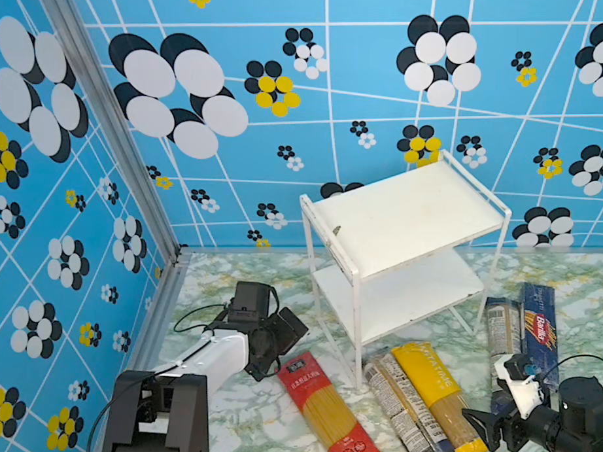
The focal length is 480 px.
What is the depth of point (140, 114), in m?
0.981
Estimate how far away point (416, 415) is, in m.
0.908
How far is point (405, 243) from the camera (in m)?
0.777
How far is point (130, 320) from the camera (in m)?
1.108
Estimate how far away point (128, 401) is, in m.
0.498
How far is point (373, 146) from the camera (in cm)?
104.8
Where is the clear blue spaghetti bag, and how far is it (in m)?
(392, 389), 0.942 m
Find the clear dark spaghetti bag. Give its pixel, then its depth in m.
(504, 316), 1.055 m
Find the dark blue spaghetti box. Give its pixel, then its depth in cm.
(534, 297), 108.3 cm
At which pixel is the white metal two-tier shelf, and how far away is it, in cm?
(390, 252), 76.6 cm
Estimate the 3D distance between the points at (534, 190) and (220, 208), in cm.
75.7
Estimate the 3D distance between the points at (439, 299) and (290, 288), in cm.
40.0
